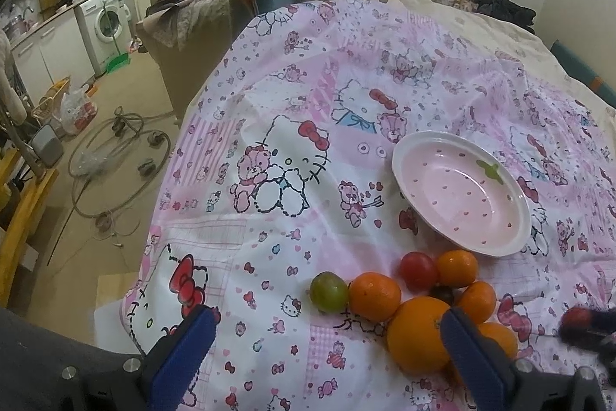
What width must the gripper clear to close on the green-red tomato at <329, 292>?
3.1 cm
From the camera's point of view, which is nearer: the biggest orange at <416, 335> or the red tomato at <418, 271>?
The biggest orange
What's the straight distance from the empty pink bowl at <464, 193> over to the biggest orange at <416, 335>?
21.4 cm
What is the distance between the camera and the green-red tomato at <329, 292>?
20.0 cm
